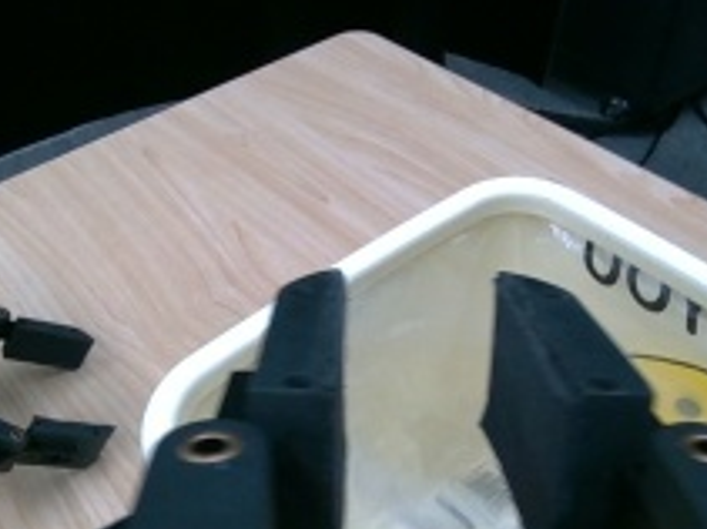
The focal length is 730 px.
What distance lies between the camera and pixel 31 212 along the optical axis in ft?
1.601

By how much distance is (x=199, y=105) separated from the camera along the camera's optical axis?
1.879ft

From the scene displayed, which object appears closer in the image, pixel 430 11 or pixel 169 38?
pixel 169 38

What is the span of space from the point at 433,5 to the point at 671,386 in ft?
4.175

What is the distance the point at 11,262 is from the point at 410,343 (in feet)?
1.000

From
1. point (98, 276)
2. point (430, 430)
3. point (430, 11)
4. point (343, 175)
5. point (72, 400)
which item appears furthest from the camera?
point (430, 11)

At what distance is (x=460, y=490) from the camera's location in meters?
0.314

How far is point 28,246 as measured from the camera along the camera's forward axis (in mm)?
463

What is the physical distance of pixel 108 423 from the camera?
361 millimetres

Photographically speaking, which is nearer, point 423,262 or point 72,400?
point 423,262

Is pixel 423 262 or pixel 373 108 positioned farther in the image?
pixel 373 108

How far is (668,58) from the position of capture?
4.600ft

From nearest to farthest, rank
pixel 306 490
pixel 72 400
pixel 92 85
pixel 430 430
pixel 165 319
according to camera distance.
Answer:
pixel 306 490 → pixel 430 430 → pixel 72 400 → pixel 165 319 → pixel 92 85

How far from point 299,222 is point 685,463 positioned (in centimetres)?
40.6

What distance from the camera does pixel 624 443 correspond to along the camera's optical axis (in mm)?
76

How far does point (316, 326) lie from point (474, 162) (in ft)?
1.405

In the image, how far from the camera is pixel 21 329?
35.8cm

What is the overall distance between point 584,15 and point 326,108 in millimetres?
1023

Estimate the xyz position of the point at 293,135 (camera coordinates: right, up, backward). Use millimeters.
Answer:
(-44, 93, -536)

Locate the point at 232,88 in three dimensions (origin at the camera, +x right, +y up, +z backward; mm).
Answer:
(-96, 139, -590)

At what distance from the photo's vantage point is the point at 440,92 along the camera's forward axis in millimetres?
569

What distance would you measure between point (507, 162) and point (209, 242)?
0.208 metres

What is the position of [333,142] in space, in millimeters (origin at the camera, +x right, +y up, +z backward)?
(-14, 87, -529)
